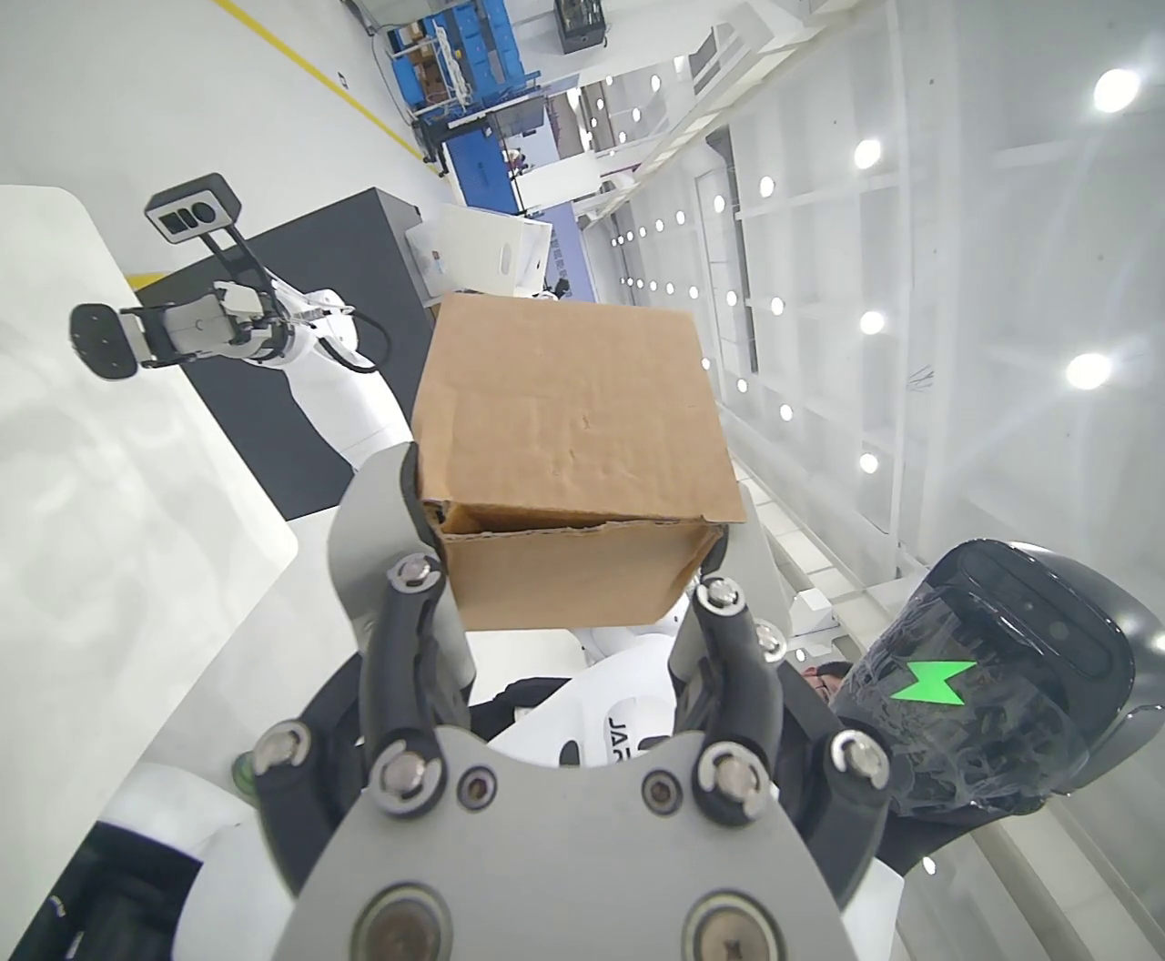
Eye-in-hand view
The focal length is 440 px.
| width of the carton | 77 millimetres |
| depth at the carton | 111 millimetres |
